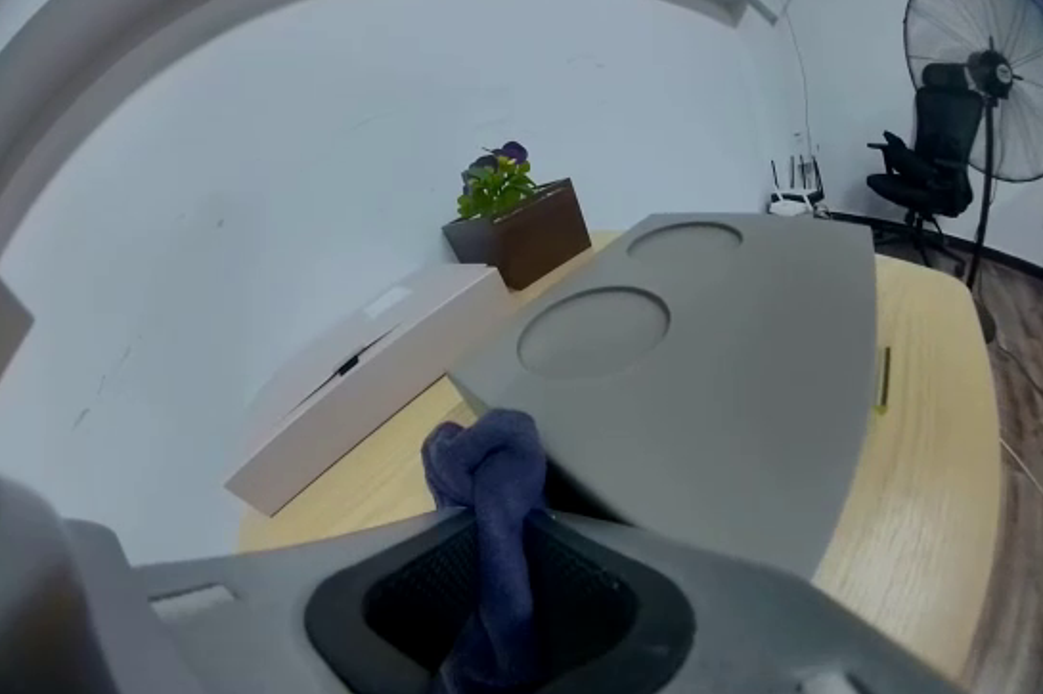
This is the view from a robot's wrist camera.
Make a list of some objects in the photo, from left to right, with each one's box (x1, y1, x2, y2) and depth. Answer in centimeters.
- white cardboard box: [226, 264, 513, 514]; 21.2 cm
- brown planter box: [442, 180, 591, 291]; 33.1 cm
- gray plastic board: [450, 214, 877, 577]; 9.2 cm
- purple pansy plant: [457, 141, 536, 218]; 31.4 cm

